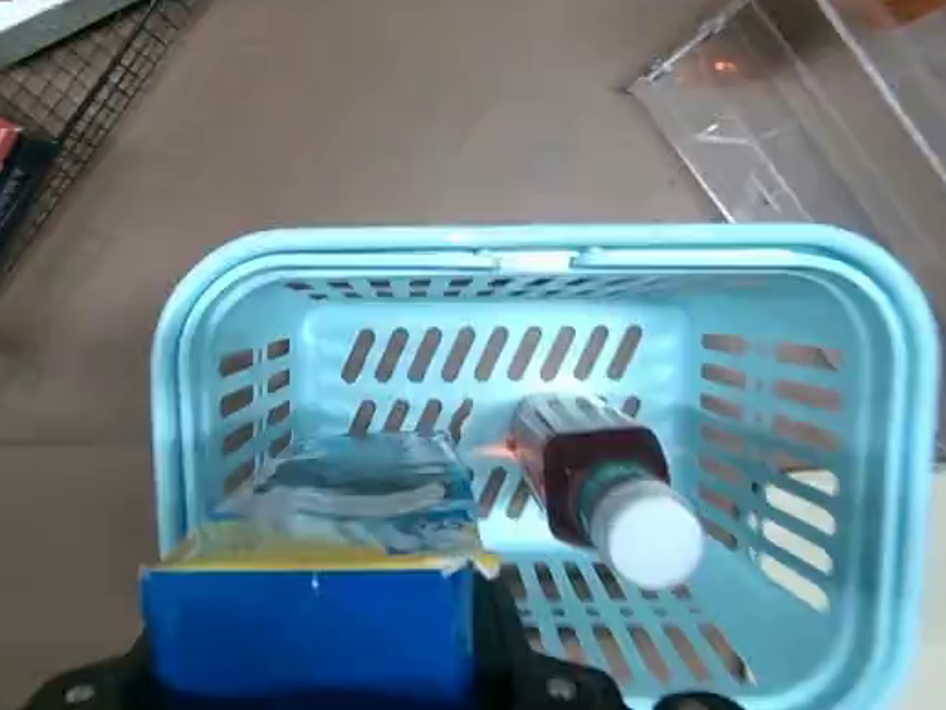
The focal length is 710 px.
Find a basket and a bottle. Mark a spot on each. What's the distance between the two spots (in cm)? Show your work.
Basket: at (774, 349), depth ≈ 36.6 cm
Bottle: at (594, 465), depth ≈ 32.5 cm
Offset in the image plane ≈ 11.9 cm
Depth offset = 36.6 − 32.5 = 4.1 cm
Total distance = √(offset in the image plane² + depth offset²) = √(11.9² + 4.1²) = 12.6 cm
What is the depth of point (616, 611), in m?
0.398
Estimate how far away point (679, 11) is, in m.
0.441
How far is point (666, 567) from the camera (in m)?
0.270
